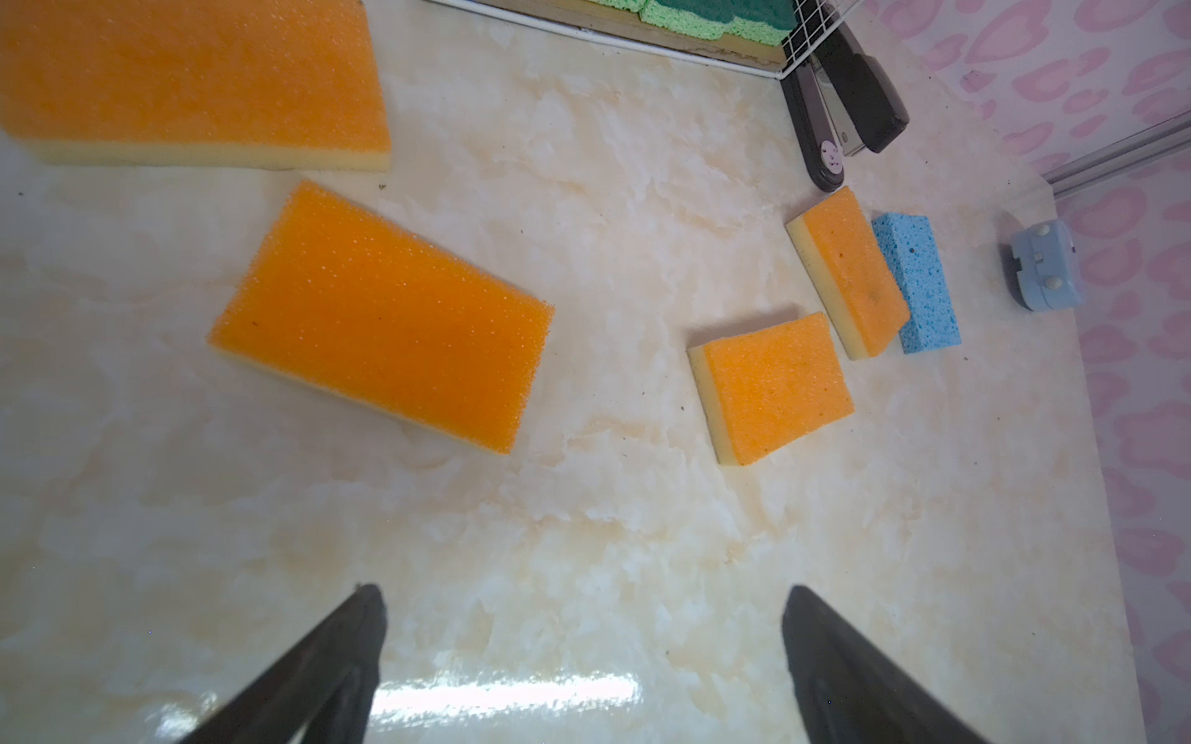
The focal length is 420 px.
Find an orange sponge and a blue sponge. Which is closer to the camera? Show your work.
Orange sponge: pixel (357, 311), depth ≈ 16.3 cm
Blue sponge: pixel (903, 230), depth ≈ 37.8 cm
Compare the depths: 16.3 < 37.8
Answer: orange sponge
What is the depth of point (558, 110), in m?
0.248
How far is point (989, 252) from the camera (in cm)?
48.8
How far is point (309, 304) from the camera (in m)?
0.156
